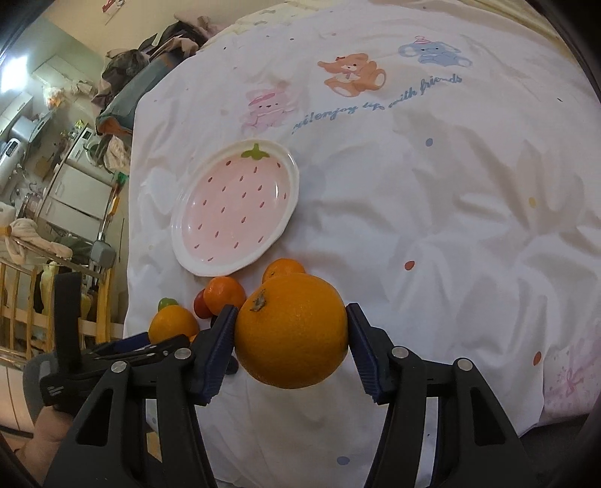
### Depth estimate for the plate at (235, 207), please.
That's 303mm.

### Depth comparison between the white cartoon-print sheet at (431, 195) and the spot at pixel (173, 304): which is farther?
The spot at pixel (173, 304), it's more distant.

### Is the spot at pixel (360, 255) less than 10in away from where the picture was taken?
yes

